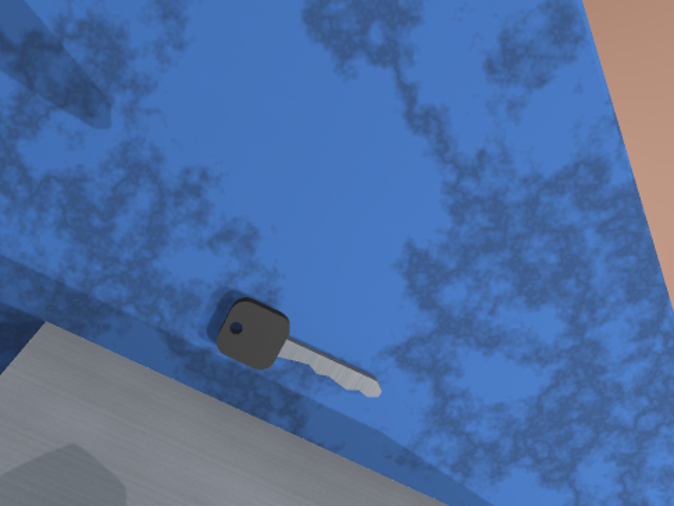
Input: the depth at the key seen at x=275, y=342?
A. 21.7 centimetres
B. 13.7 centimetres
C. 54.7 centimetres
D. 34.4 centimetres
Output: A
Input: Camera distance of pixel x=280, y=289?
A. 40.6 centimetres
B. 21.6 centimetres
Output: B
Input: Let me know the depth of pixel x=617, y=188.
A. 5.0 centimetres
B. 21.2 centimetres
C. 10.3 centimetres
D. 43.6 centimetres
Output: B
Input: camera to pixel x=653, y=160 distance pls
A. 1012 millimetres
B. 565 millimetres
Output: A
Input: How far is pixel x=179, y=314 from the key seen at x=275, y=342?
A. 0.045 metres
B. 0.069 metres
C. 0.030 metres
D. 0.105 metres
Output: C
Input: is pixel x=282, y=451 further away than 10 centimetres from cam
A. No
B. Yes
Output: B
